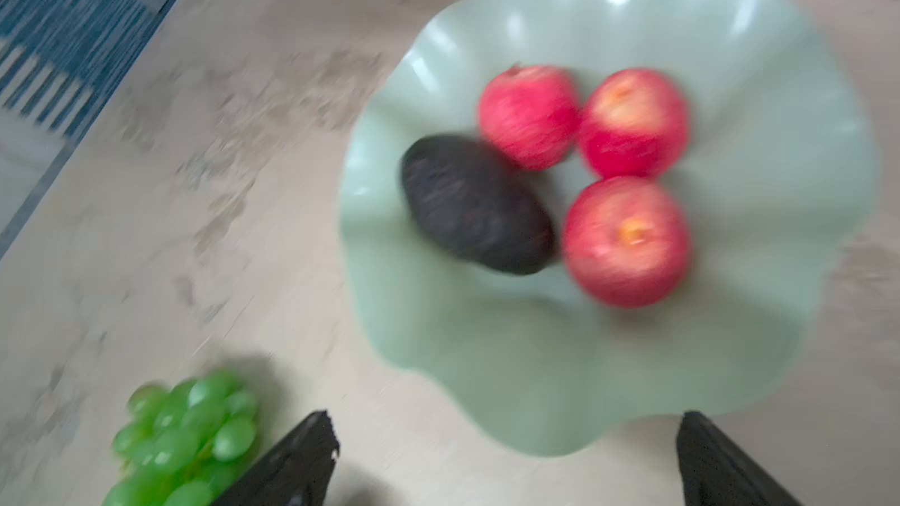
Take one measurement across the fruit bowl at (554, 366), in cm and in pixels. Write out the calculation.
Physical size ~ 22.7 cm
Opposite edges: (409, 49), (804, 338)
Size in the image = sqrt((804 - 409)**2 + (338 - 49)**2) = 489 px
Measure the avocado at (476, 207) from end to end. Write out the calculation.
Physical size ~ 8.7 cm
Opposite edges: (413, 144), (539, 270)
Size in the image = sqrt((539 - 413)**2 + (270 - 144)**2) = 178 px
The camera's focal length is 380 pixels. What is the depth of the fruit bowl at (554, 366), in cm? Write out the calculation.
Distance = focal length * physical size / size in the image = 380 * 22.7 / 489 = 17.6 cm
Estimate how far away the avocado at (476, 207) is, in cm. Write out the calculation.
Distance = focal length * physical size / size in the image = 380 * 8.7 / 178 = 18.6 cm
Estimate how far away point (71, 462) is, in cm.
27.8
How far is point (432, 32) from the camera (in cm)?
22.2
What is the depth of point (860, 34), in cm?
20.7
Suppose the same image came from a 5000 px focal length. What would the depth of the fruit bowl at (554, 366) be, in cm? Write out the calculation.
Distance = focal length * physical size / size in the image = 5000 * 22.7 / 489 = 232.1 cm
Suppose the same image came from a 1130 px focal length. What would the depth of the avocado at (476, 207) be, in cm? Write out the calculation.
Distance = focal length * physical size / size in the image = 1130 * 8.7 / 178 = 55.2 cm
